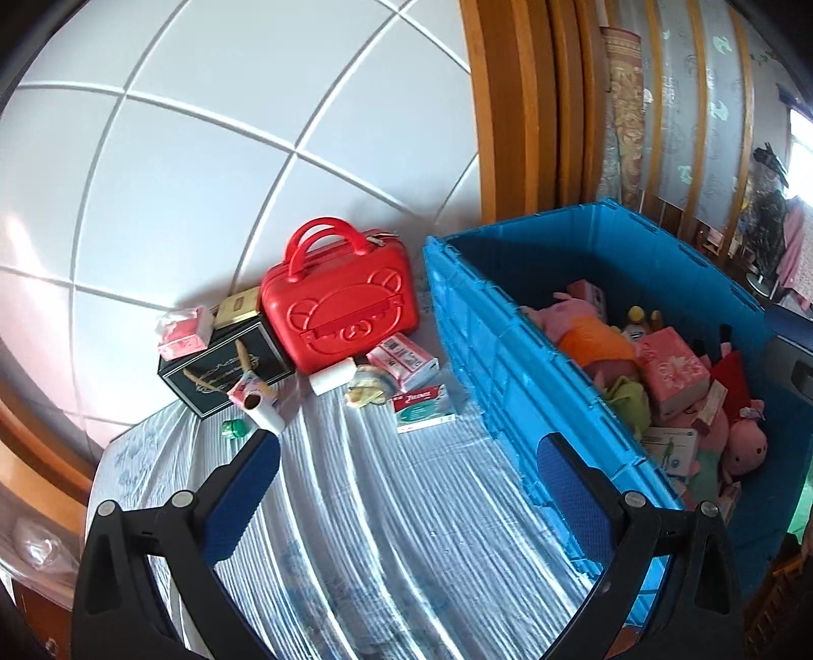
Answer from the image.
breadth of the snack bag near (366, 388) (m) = 0.078
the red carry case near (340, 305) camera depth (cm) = 57.6
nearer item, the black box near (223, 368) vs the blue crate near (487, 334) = blue crate
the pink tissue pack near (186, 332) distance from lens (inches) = 19.4
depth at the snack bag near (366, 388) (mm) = 598
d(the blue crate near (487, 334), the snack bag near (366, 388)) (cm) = 33.4
